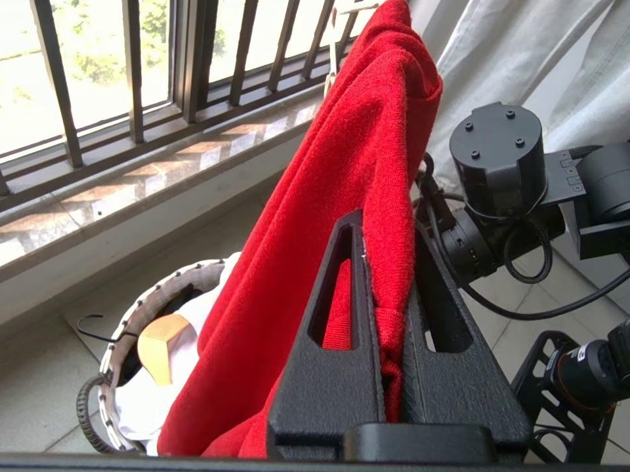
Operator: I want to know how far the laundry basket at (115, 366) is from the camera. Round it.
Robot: 68 cm
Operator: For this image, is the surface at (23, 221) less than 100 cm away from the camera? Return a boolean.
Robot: True
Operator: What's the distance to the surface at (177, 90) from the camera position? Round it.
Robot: 98 cm
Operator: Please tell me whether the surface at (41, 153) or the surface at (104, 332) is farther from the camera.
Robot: The surface at (104, 332)
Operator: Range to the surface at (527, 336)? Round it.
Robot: 132 cm
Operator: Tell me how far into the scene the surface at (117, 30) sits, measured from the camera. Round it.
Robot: 76 cm
